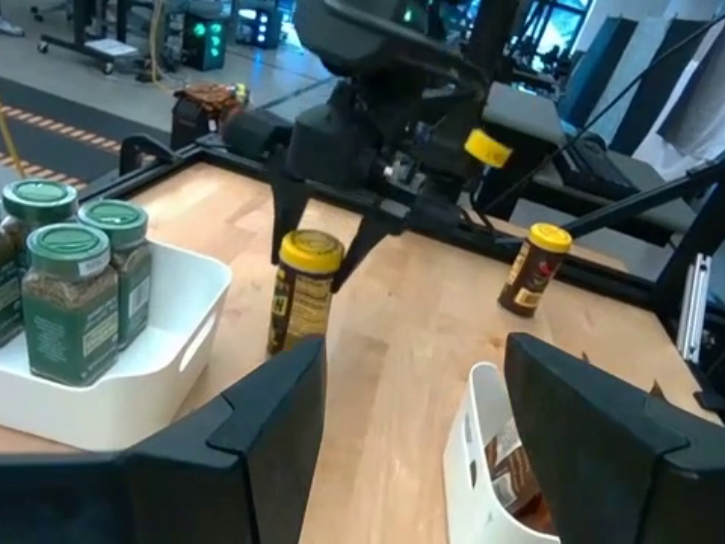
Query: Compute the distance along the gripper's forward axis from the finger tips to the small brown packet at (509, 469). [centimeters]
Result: 14.6 cm.
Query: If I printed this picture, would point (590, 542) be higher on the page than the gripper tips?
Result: No.
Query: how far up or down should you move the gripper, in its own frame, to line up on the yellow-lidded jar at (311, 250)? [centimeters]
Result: Down: 5.0 cm.
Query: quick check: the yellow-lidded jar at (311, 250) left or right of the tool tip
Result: Left.
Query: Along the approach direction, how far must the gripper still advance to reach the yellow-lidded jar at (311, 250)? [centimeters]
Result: 25.1 cm.
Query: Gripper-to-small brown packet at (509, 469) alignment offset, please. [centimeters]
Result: Right: 7.7 cm, down: 15.9 cm.
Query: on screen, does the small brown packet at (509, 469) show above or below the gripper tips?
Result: Below.
